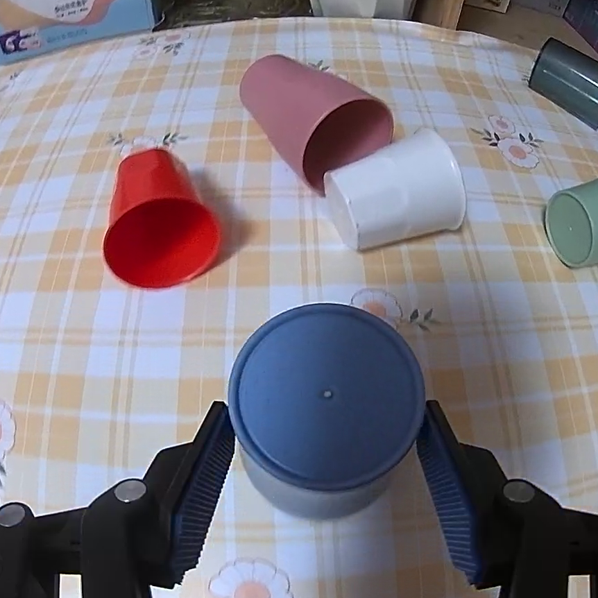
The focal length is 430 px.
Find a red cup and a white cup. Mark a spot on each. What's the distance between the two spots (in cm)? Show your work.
Red cup: pixel (161, 237), depth ≈ 25.1 cm
White cup: pixel (404, 190), depth ≈ 22.6 cm
Offset in the image plane ≈ 14.6 cm
Depth offset = 25.1 - 22.6 = 2.5 cm
Total distance = √(offset in the image plane² + depth offset²) = √(14.6² + 2.5²) = 14.8 cm
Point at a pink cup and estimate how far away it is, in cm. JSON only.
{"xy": [316, 118], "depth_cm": 22.7}
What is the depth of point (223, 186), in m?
0.28
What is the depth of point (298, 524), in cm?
18.7
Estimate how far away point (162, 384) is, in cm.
21.5
